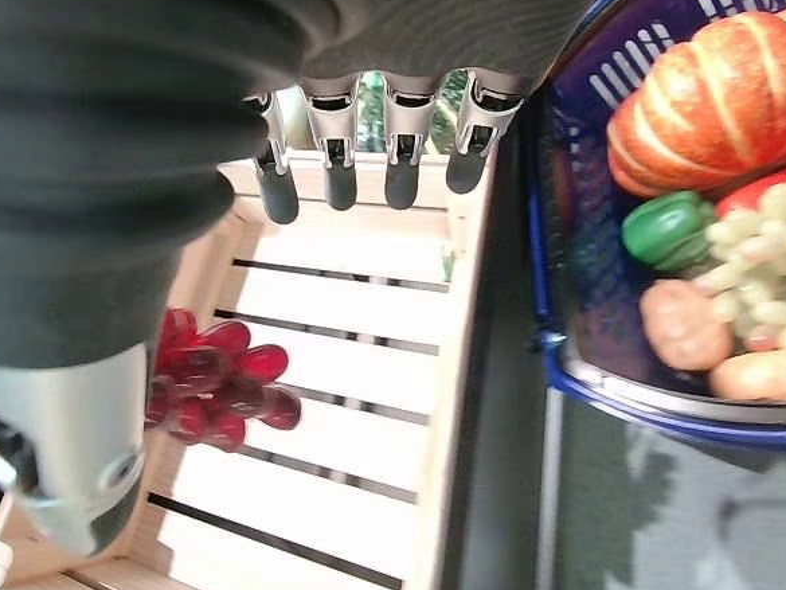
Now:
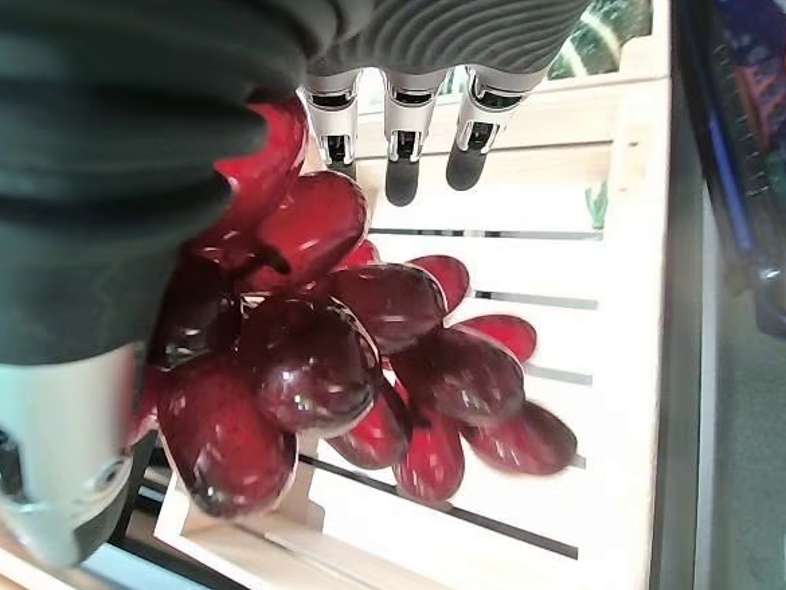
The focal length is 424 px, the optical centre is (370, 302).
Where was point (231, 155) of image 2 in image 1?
on the gripper
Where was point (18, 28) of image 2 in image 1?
on the gripper
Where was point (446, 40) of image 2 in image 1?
on the gripper
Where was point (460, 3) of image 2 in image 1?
on the gripper
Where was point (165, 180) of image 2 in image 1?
on the gripper
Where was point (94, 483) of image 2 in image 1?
on the gripper
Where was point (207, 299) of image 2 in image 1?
moved
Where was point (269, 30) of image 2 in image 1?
on the gripper
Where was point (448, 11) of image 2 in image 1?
on the gripper
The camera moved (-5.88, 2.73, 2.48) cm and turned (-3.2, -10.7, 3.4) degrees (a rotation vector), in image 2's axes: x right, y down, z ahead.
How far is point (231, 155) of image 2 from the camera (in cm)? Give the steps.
In image 1: it moves with the camera, so can't triangulate
Depth ≈ 6.3 cm
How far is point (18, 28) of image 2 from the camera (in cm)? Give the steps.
In image 1: it moves with the camera, so can't triangulate
Depth ≈ 4.0 cm
